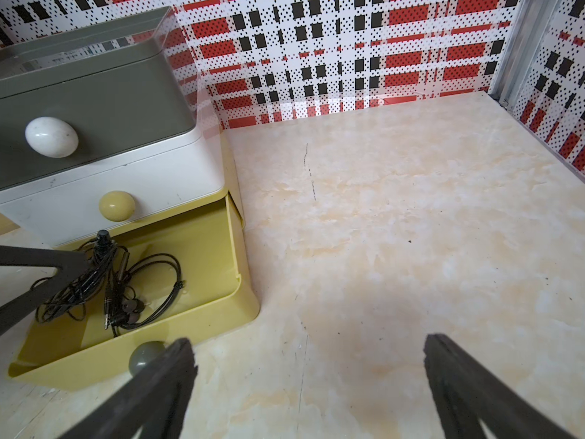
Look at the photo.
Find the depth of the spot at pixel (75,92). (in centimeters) 20.2 cm or so.
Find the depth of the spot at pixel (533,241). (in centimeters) 25.6 cm or so.
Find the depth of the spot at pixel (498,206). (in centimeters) 29.4 cm or so.
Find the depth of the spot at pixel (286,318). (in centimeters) 26.1 cm or so.
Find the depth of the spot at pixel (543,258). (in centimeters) 24.3 cm or so.
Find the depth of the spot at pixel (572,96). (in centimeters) 35.8 cm or so.
